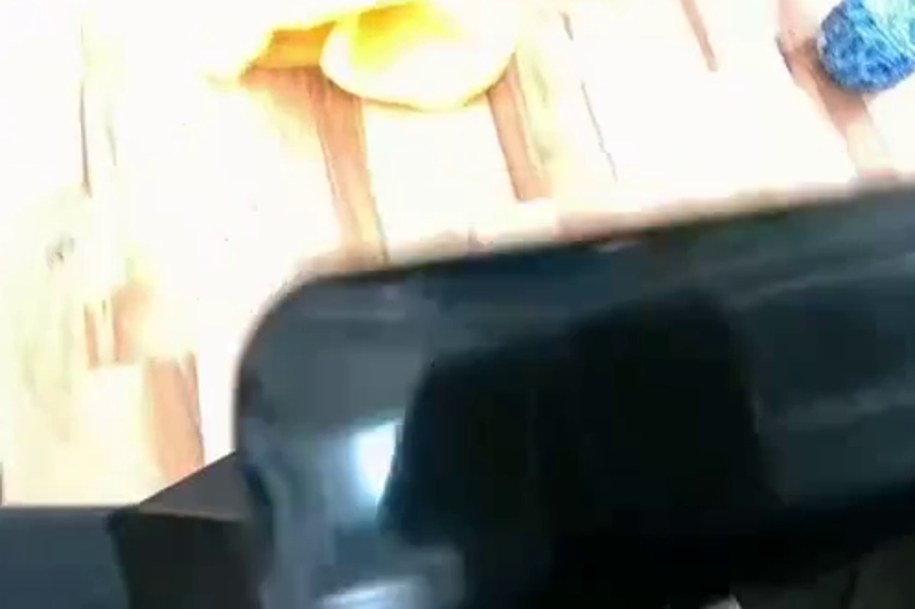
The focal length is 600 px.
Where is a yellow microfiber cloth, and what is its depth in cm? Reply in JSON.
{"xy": [389, 13], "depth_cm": 31.6}
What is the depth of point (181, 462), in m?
0.243
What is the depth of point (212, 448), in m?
0.246
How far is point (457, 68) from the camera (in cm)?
31.8
